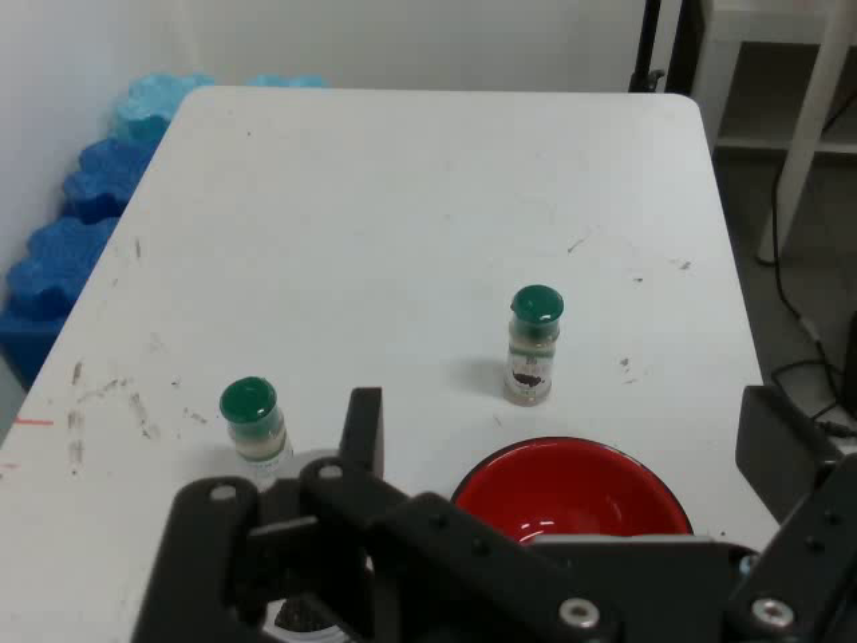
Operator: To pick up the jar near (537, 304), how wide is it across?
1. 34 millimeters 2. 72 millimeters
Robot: 1
